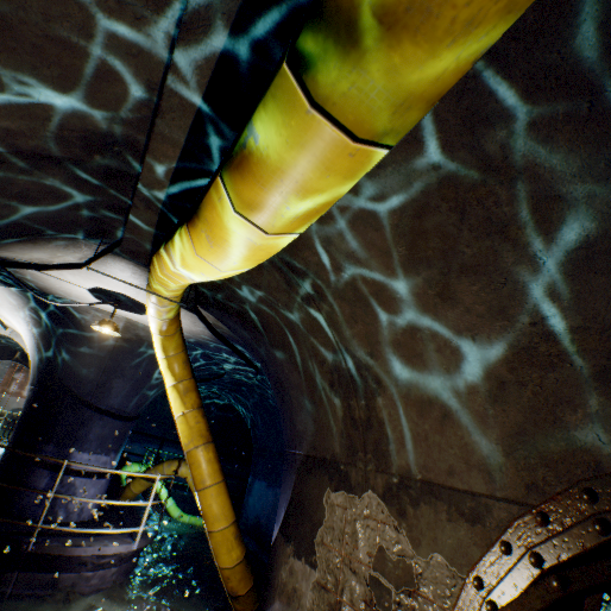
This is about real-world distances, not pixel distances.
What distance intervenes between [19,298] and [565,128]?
339 inches

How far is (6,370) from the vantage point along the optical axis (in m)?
28.5

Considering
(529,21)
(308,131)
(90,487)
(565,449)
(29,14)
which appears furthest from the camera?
(90,487)

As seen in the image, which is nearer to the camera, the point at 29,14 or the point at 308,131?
the point at 308,131

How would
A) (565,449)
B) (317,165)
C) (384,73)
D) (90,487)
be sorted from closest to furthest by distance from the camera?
1. (384,73)
2. (317,165)
3. (565,449)
4. (90,487)

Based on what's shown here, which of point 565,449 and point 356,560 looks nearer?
point 565,449

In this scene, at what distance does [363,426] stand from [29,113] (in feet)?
10.9

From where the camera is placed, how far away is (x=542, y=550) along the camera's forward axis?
188cm

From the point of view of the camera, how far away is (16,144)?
7.82ft

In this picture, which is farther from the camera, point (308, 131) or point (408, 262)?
point (408, 262)

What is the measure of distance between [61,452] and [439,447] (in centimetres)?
756

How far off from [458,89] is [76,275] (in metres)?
5.16

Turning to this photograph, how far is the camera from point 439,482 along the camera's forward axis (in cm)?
269

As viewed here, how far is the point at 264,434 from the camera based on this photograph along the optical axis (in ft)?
41.4

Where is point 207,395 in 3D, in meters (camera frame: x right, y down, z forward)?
(-4.20, 3.80, 15.88)

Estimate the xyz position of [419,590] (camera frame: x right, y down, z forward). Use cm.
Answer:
(76, 192, 261)

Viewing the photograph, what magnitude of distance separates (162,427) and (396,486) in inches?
595

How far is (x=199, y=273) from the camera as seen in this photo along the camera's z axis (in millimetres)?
2069

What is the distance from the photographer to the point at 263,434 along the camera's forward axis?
12.7 metres

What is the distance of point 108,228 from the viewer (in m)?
3.76

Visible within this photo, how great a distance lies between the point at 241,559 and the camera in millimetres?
4862

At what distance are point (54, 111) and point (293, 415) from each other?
3.66m

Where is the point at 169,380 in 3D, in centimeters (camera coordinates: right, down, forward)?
(-195, 107, 530)
